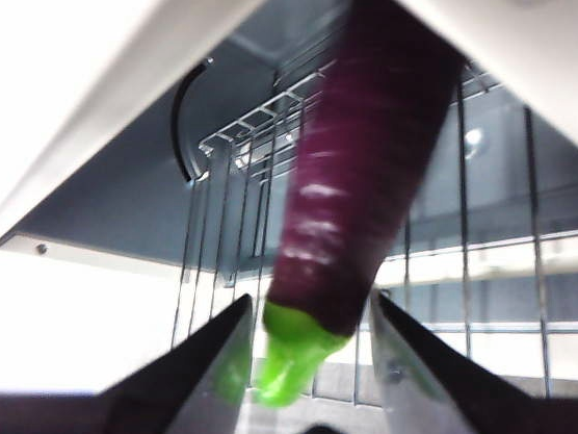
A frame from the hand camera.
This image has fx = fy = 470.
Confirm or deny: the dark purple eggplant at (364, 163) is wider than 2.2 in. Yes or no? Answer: No
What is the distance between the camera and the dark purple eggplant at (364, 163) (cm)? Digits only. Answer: 11.4
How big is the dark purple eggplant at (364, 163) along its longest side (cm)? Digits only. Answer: 10.3
